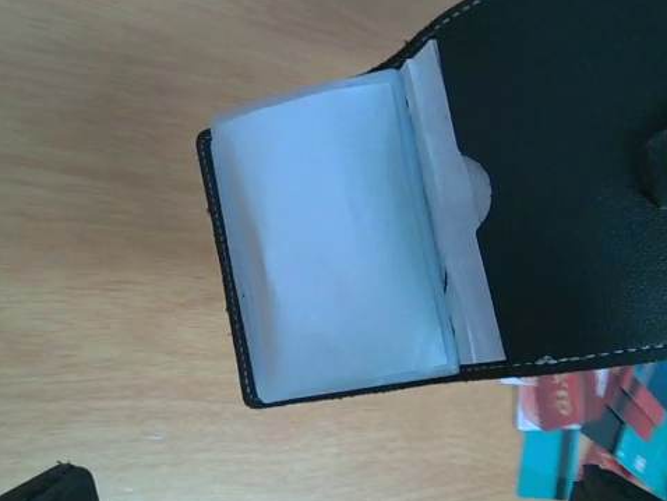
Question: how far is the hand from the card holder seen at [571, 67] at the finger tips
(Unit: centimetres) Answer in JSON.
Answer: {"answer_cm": 11.7}

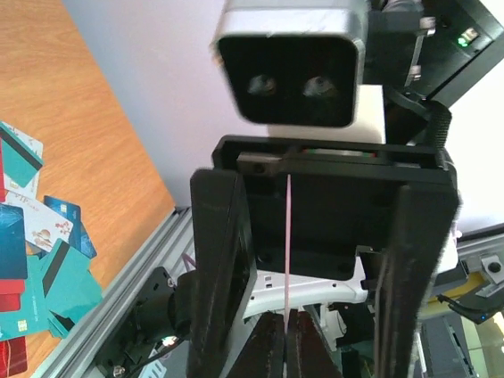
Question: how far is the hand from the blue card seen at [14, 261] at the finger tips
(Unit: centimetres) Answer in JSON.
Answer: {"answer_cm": 39.9}

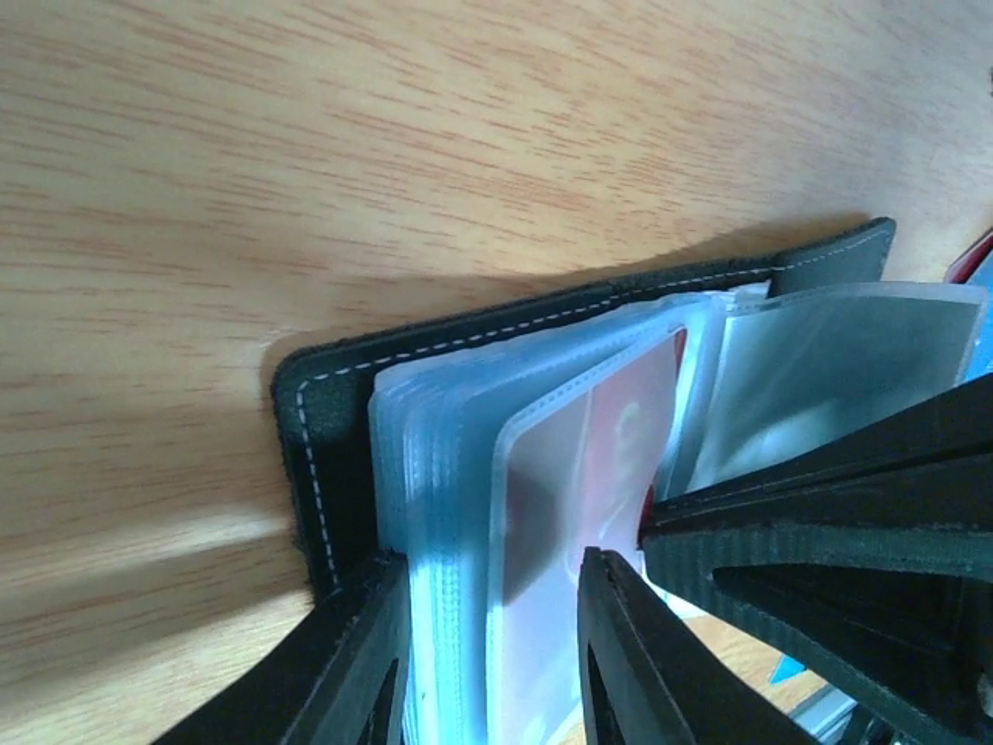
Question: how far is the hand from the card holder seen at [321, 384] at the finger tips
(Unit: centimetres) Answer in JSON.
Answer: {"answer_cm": 4.2}

